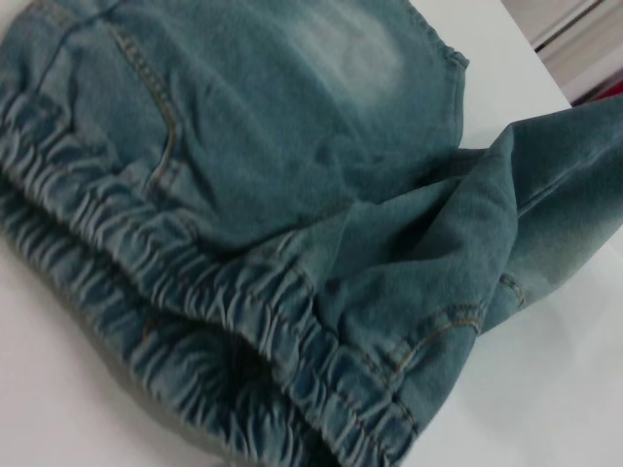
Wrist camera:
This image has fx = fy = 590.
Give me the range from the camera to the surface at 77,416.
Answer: Depth: 21.1 centimetres.
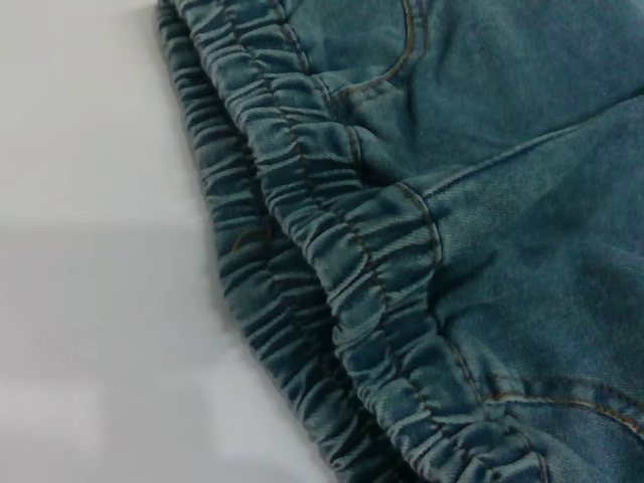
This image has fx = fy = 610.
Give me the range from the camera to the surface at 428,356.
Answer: Depth: 19.9 centimetres.
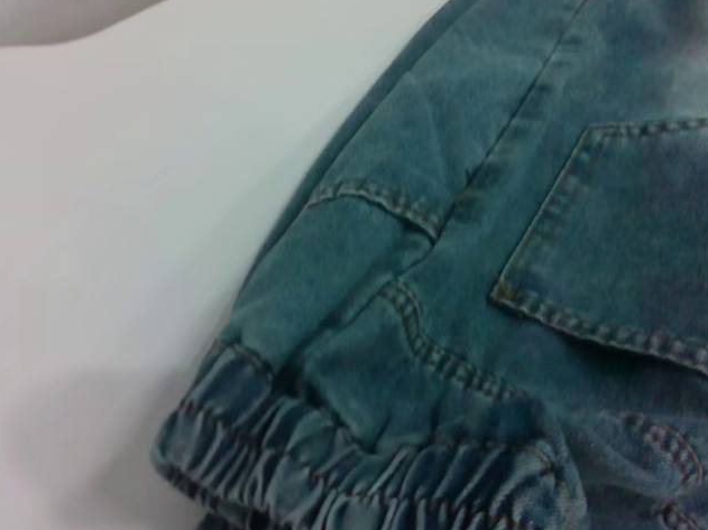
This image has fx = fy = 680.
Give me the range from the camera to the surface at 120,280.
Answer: Depth: 27.0 centimetres.
